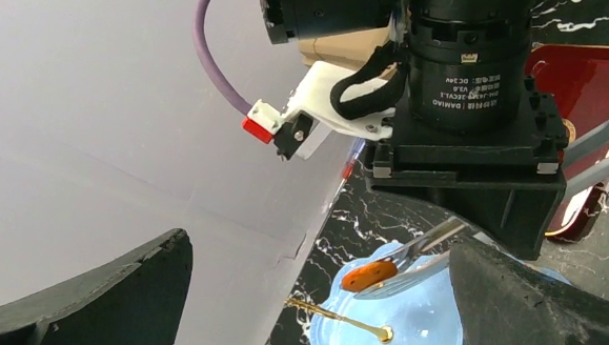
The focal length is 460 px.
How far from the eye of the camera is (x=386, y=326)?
383 mm

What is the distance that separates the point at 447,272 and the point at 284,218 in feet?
1.632

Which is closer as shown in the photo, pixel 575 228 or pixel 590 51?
pixel 575 228

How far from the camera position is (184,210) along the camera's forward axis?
0.744 metres

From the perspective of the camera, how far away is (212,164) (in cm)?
75.1

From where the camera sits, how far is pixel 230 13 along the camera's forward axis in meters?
0.710

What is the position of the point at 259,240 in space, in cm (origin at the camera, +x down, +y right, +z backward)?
(12.2, -8.0, -81.7)

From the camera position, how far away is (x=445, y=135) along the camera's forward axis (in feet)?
0.739

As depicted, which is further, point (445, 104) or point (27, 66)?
point (27, 66)

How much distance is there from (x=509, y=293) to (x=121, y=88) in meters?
0.664

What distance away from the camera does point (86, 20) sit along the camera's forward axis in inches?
24.85

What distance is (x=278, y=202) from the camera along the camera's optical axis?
818mm

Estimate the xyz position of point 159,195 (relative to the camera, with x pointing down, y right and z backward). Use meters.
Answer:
(0.036, -0.226, -0.722)

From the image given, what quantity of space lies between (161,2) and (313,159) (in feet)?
1.162

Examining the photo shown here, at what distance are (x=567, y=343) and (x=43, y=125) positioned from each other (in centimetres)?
69.4

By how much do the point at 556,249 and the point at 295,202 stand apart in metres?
0.454

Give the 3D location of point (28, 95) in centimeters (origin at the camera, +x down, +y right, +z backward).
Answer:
(-10.2, -36.5, -62.0)

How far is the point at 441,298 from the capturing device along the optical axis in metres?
0.352

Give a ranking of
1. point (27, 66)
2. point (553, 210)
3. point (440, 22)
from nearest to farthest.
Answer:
1. point (440, 22)
2. point (553, 210)
3. point (27, 66)

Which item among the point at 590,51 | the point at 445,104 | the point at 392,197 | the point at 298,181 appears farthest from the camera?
the point at 298,181

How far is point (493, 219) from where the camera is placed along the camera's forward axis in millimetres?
257

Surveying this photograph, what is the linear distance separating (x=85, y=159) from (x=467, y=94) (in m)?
0.600
